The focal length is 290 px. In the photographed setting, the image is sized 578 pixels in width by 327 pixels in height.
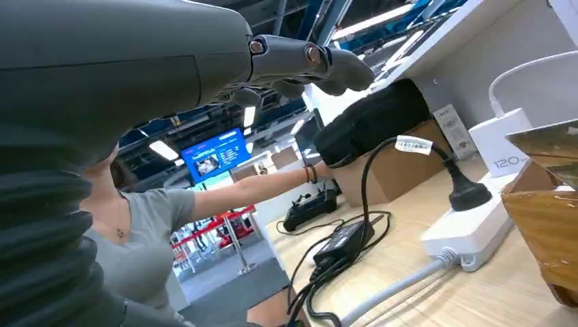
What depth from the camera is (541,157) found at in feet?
0.42

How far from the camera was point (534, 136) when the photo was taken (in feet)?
0.39

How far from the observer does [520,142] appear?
0.420ft

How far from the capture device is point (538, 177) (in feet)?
0.56

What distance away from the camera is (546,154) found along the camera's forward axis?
12.4cm

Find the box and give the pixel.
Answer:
(546,225)
